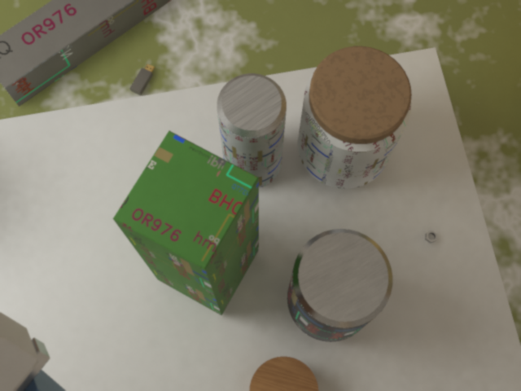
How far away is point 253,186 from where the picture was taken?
44.2 cm

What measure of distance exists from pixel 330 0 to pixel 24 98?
1.030ft

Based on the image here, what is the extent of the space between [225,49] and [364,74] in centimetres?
19.0

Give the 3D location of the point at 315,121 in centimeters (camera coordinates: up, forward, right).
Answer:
(5.8, 56.4, 4.3)

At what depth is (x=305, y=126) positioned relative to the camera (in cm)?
58.7

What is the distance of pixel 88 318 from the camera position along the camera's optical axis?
622mm

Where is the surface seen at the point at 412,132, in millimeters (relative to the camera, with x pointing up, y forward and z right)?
(60, 675, 144)

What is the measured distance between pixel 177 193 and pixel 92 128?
26.6 cm

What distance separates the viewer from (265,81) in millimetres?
542

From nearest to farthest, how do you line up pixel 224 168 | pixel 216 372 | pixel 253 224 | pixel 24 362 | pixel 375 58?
pixel 24 362 < pixel 224 168 < pixel 253 224 < pixel 375 58 < pixel 216 372

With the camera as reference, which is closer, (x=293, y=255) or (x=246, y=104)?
(x=246, y=104)

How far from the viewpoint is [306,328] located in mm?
586

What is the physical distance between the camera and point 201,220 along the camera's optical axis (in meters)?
0.435

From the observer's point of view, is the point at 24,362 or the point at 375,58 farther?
the point at 375,58

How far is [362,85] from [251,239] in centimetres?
14.8

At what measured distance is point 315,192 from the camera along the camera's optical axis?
65.7cm

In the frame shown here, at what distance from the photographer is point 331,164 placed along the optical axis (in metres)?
0.599
